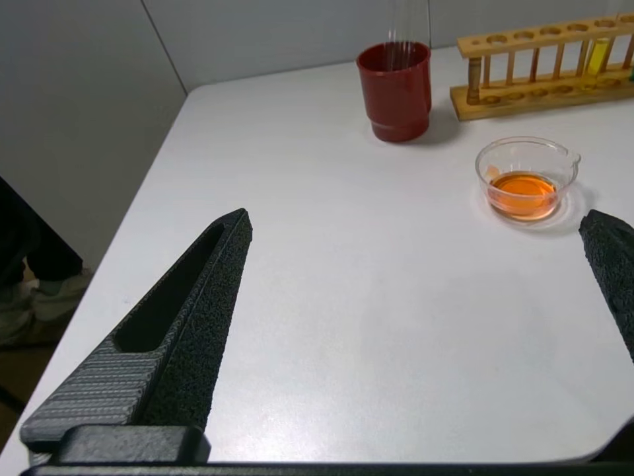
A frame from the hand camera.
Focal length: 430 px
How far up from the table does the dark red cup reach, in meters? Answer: 0.084
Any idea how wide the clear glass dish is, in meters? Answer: 0.089
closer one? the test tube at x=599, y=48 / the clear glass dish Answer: clear glass dish
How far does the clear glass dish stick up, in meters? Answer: 0.033
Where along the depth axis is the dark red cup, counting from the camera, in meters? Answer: 0.462
